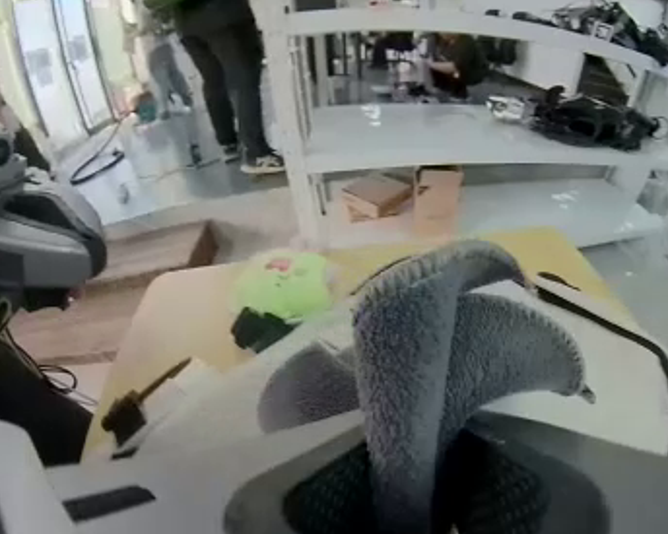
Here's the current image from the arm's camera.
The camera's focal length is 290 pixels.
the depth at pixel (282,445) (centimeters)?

approx. 8.0 cm

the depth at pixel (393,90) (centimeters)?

approx. 277.6 cm

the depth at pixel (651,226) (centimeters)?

approx. 103.5 cm

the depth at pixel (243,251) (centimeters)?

approx. 166.1 cm

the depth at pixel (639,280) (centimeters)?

approx. 98.4 cm

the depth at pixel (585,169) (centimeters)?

approx. 150.7 cm

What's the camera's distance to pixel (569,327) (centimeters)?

approx. 17.1 cm

